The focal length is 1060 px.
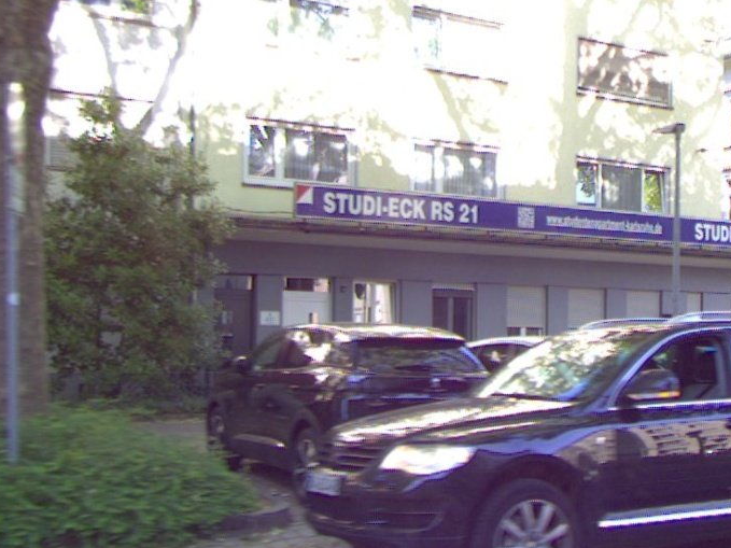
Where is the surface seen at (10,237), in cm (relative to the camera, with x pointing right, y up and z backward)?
(-295, 29, -925)

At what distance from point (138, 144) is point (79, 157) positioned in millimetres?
1061

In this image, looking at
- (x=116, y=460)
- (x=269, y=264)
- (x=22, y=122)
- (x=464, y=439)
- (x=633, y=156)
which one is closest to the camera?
(x=464, y=439)

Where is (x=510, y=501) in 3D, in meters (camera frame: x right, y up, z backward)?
(0.83, -1.24, -5.93)

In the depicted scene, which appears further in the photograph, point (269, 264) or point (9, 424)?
point (269, 264)

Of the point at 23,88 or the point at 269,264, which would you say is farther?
the point at 269,264

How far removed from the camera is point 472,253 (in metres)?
23.6

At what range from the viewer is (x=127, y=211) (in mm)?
17137

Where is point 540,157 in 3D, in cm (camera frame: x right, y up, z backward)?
(417, 264, -2488)

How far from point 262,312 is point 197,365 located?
165cm

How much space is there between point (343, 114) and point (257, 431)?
13039 millimetres

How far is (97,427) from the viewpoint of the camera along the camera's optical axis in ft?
31.1

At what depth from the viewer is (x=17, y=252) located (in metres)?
9.37

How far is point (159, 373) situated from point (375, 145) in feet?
25.0

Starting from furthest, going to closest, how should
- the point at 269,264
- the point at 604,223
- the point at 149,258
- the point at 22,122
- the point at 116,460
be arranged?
1. the point at 604,223
2. the point at 269,264
3. the point at 149,258
4. the point at 22,122
5. the point at 116,460

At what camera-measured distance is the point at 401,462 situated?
601 centimetres

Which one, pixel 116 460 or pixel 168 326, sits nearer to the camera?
pixel 116 460

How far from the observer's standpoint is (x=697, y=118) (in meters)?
27.0

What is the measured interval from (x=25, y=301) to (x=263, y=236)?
40.1 feet

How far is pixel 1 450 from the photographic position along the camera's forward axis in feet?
26.7

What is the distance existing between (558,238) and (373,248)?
4056mm

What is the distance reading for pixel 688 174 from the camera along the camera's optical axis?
26898mm

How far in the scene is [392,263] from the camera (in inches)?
898
